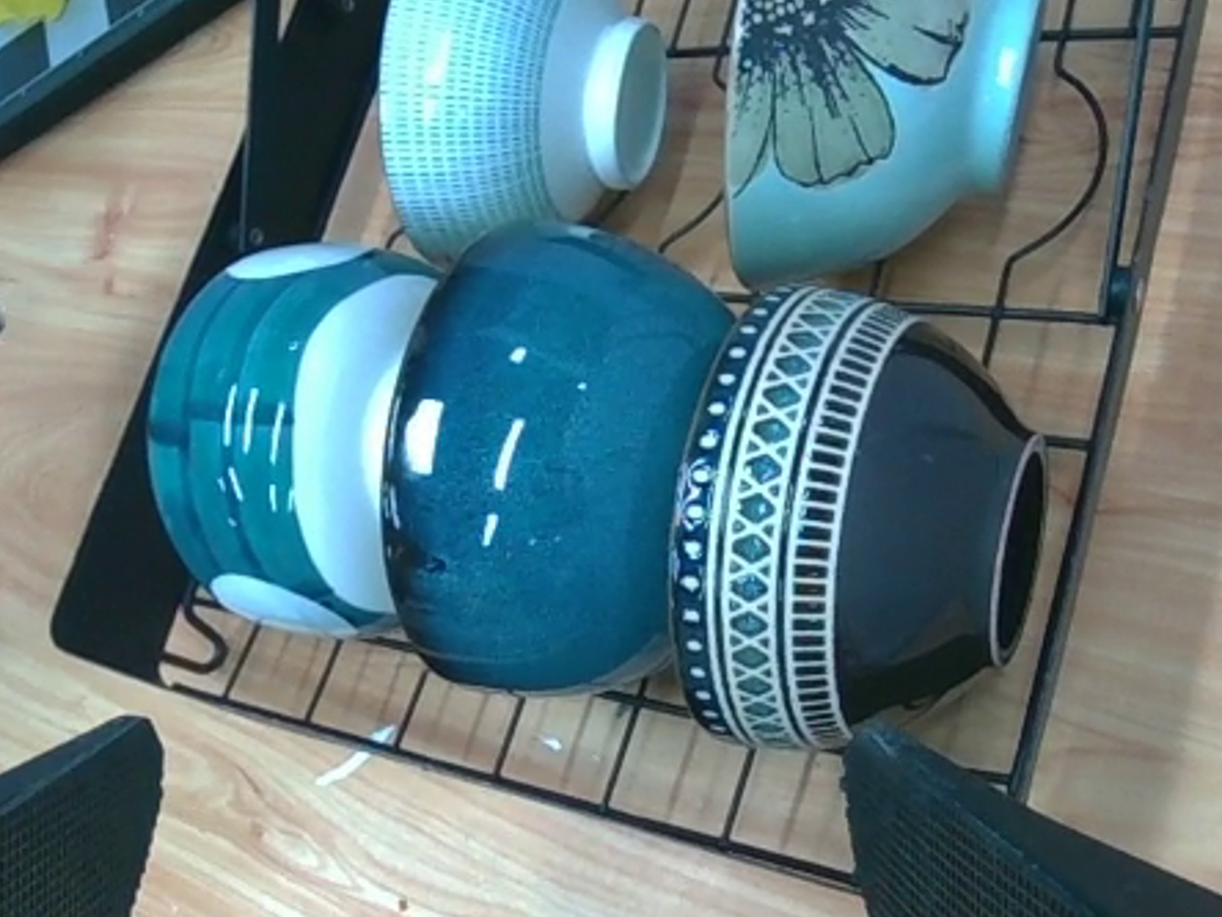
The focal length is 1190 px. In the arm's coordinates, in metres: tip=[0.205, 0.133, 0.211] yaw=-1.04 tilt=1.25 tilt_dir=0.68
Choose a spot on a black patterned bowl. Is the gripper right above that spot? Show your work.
Black patterned bowl: at (868, 472)
Going straight down, the gripper lands at: (824, 897)
Error right in the image ≈ 0.037 m
Error up in the image ≈ 0.070 m
Image right, in the arm's axes = (cos(yaw), sin(yaw)) = (cos(-1.04), sin(-1.04)) = (0.506, -0.862)
Image up, in the arm's axes = (-sin(yaw), cos(yaw)) = (0.862, 0.506)
Move = error right · image right + error up · image up = 0.037 · (0.506, -0.862) + 0.070 · (0.862, 0.506) = (0.079, 0.004) m
New position = tip + move = (0.205, 0.133) + (0.079, 0.004) = (0.284, 0.137) m
Distance to move = √(0.079² + 0.004²) = 0.079 m
Lined up (within 0.02 m)? 0.079 ≥ 0.02, so no
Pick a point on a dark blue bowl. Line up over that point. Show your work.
Dark blue bowl: at (568, 337)
Going straight down, the gripper lands at: (824, 897)
Error right in the image ≈ -0.020 m
Error up in the image ≈ 0.106 m
Image right, in the arm's axes = (cos(yaw), sin(yaw)) = (cos(-1.04), sin(-1.04)) = (0.506, -0.862)
Image up, in the arm's axes = (-sin(yaw), cos(yaw)) = (0.862, 0.506)
Move = error right · image right + error up · image up = -0.020 · (0.506, -0.862) + 0.106 · (0.862, 0.506) = (0.081, 0.071) m
New position = tip + move = (0.205, 0.133) + (0.081, 0.071) = (0.286, 0.204) m
Distance to move = √(0.081² + 0.071²) = 0.108 m
Lined up before moving (within 0.02 m)? 0.108 ≥ 0.02, so no
